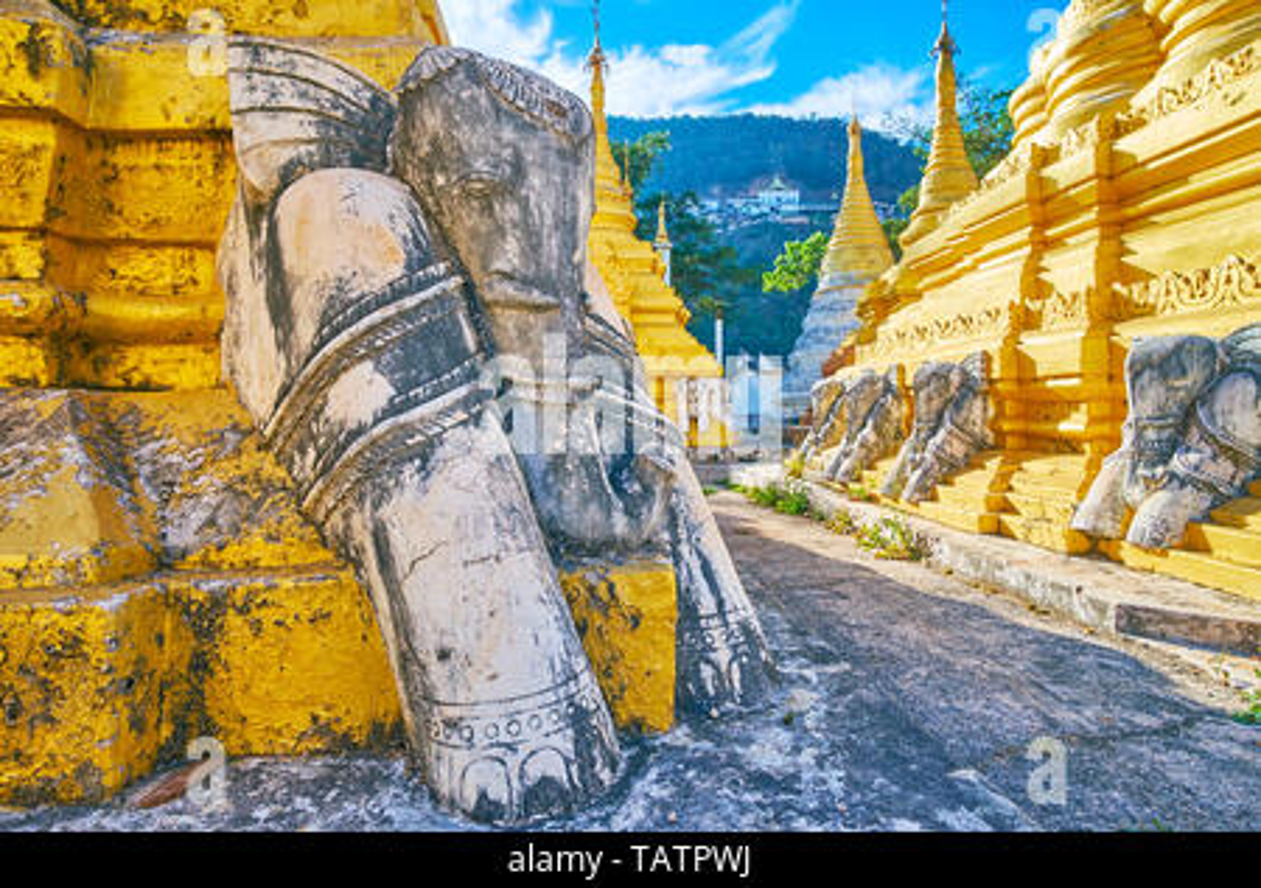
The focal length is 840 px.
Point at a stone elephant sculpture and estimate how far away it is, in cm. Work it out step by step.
Pixel: (460, 404)
Edge pixels: (337, 63), (601, 791)
Size in pixels = √((601 − 337)² + (791 − 63)²) = 774 px
True size ≈ 128.8 cm
Depth = focal length × true size / size in pixels = 840 × 128.8 / 774 = 139.8 cm
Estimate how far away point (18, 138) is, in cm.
160.0
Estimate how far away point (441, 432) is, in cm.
128.6
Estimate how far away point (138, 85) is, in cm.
170.7
